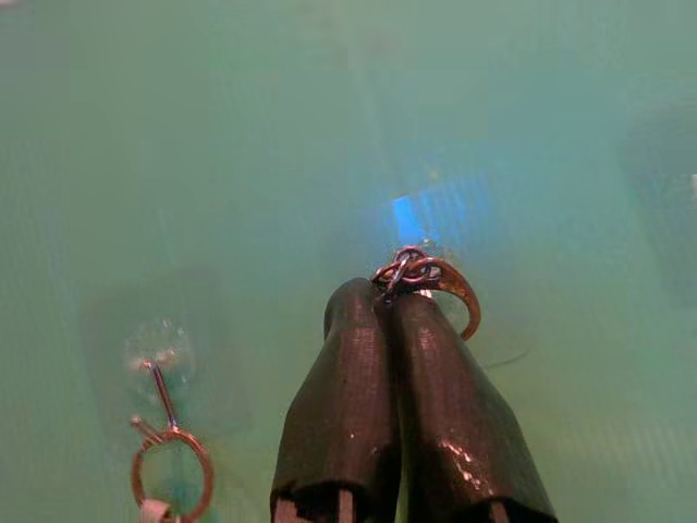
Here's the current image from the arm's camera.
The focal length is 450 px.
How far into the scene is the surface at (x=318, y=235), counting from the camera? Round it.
6 inches
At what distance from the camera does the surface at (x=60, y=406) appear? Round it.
6 inches
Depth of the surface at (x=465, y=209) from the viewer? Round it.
6 inches
